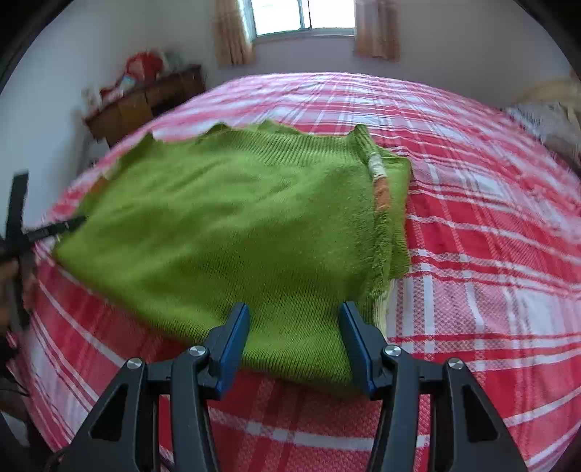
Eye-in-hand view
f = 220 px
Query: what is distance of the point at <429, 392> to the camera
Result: 6.1 centimeters
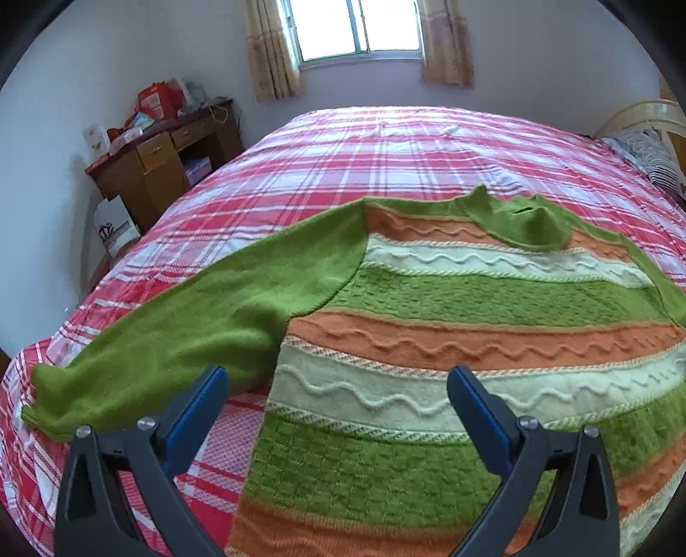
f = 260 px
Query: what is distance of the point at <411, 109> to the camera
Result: 85.1 centimeters
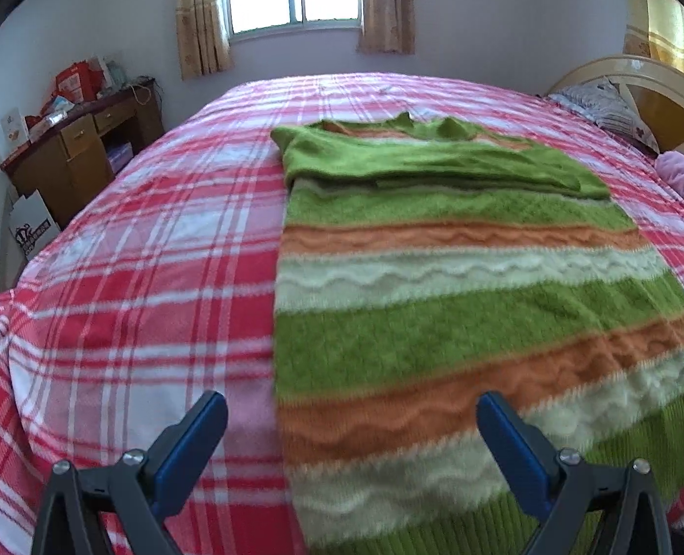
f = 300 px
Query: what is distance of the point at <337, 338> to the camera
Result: 15.6 centimeters
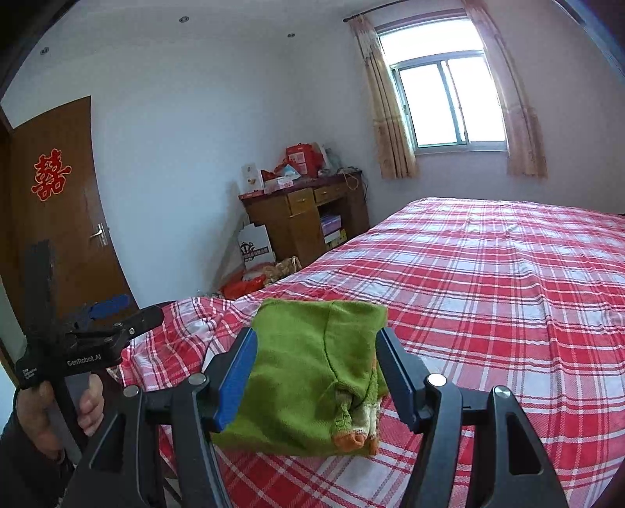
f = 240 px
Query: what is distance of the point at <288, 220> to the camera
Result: 177.5 centimeters
